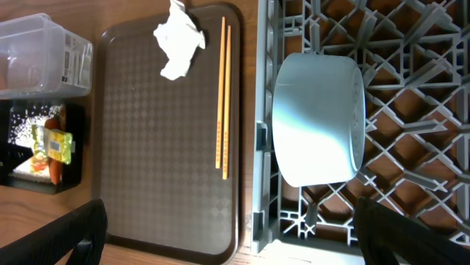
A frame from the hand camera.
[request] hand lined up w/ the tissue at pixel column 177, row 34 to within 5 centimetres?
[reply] no
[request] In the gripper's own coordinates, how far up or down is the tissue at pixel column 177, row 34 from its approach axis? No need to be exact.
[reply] up: 0.05 metres
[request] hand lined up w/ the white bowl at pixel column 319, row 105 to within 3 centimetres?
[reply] no
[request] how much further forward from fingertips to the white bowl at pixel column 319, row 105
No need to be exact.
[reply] 0.08 metres
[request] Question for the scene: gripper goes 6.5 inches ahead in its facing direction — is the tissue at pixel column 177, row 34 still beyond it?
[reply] yes
